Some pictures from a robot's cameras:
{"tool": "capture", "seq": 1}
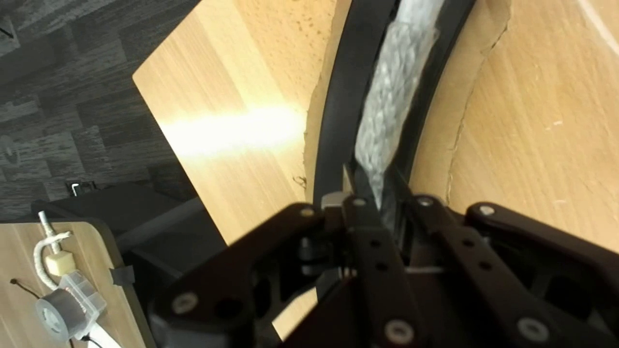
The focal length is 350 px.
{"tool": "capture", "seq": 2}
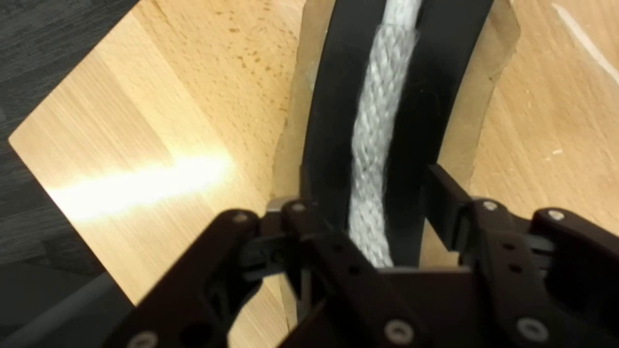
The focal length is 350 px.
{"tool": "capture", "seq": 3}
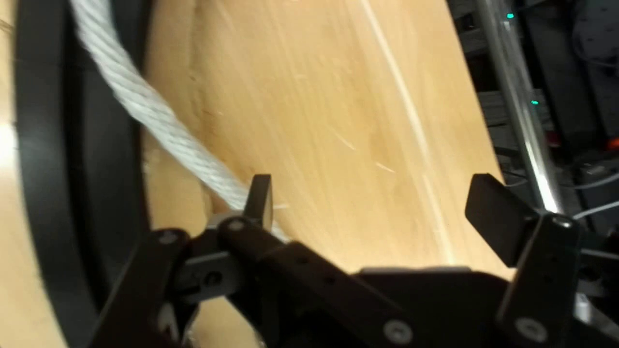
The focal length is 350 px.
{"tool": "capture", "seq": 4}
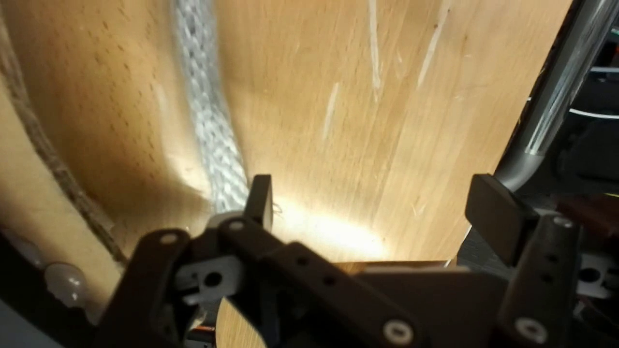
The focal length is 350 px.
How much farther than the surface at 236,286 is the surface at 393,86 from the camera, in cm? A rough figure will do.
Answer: 7 cm
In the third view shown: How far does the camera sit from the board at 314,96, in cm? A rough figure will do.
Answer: 28 cm
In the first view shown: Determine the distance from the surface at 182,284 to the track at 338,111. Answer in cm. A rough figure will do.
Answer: 17 cm
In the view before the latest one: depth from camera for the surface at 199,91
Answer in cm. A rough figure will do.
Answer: 28 cm
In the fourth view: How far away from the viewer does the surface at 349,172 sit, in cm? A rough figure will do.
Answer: 21 cm
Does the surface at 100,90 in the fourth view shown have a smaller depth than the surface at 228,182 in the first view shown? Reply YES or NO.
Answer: YES
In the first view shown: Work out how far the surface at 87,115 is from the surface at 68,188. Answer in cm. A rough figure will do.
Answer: 59 cm
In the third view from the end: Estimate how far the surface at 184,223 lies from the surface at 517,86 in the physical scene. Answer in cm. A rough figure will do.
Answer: 26 cm
